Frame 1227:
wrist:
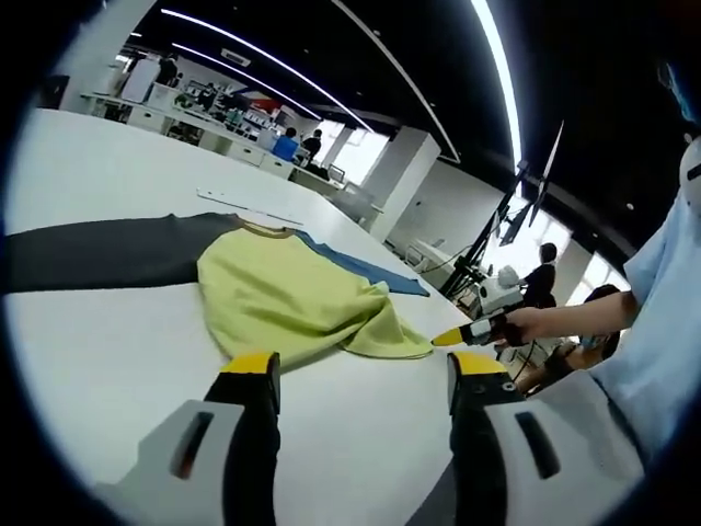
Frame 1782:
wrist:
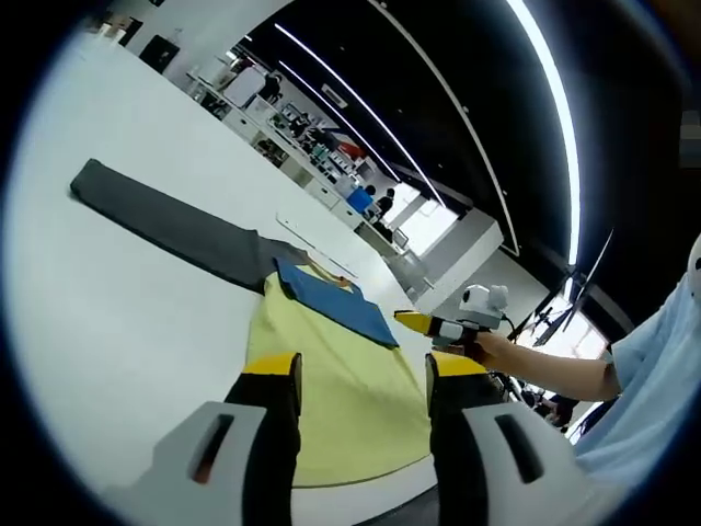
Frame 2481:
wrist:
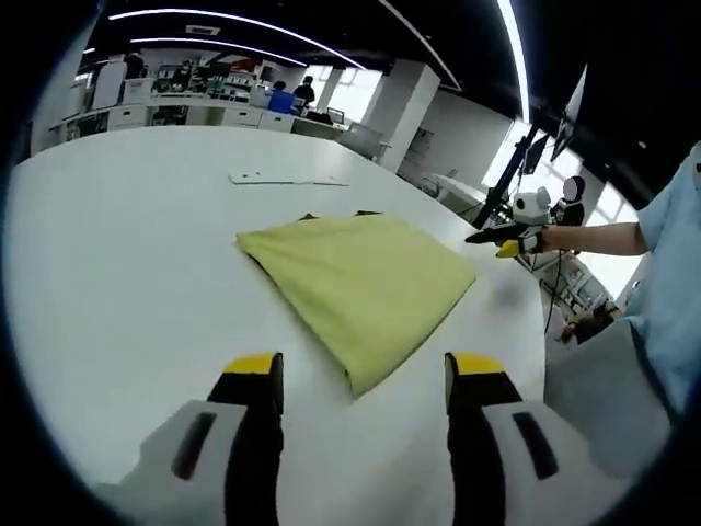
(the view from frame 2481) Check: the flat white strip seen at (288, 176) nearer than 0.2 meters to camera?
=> no
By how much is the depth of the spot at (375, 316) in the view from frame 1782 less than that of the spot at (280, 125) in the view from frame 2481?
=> 1.48 meters
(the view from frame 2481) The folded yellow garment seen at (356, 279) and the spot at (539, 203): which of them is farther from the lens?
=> the spot at (539, 203)
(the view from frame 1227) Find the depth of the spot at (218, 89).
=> 3.84 meters
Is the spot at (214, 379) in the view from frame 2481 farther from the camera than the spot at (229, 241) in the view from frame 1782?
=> no
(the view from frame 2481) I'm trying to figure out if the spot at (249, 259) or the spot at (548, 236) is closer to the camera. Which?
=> the spot at (249, 259)
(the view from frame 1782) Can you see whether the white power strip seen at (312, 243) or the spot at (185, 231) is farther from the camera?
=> the white power strip seen at (312, 243)
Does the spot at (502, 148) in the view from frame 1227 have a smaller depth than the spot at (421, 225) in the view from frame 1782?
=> yes
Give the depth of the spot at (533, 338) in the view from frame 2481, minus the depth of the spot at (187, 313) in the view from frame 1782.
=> 0.15 meters
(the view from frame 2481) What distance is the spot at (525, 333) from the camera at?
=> 0.32 meters
